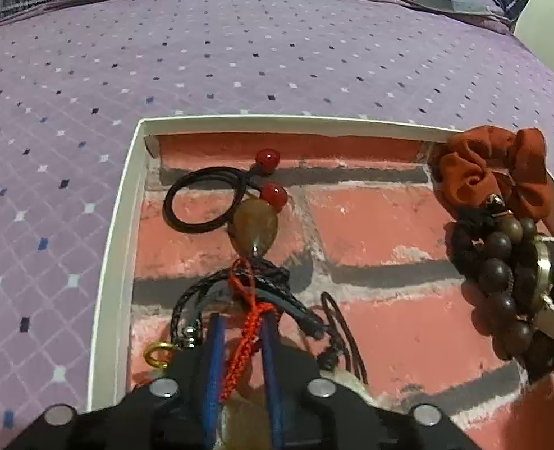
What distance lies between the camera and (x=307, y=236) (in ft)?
0.630

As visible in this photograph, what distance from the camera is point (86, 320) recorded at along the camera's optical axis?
0.142 metres

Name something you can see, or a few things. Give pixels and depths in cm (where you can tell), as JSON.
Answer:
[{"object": "red braided cord", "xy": [246, 350]}, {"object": "amber stone pendant", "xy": [253, 225], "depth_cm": 17.9}]

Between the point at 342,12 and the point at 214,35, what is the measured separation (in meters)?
0.346

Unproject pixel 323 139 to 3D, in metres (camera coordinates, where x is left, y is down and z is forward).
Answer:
(-0.032, -0.057, 0.229)

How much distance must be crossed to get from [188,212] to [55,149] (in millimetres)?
136

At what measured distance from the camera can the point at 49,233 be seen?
0.563 feet

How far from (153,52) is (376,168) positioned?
292 millimetres

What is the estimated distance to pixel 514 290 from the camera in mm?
163

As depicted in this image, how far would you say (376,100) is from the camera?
1.046ft

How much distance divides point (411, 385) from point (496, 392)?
55mm

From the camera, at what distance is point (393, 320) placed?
0.535ft

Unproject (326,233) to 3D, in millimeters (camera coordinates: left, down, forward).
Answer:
(-28, 5, 195)

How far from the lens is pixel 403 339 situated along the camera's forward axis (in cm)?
15.6

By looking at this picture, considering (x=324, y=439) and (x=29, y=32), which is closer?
(x=324, y=439)

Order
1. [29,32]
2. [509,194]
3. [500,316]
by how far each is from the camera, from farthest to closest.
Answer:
[29,32] > [509,194] > [500,316]

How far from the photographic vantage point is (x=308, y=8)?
1.901 feet

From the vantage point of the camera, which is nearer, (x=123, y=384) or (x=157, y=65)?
(x=123, y=384)
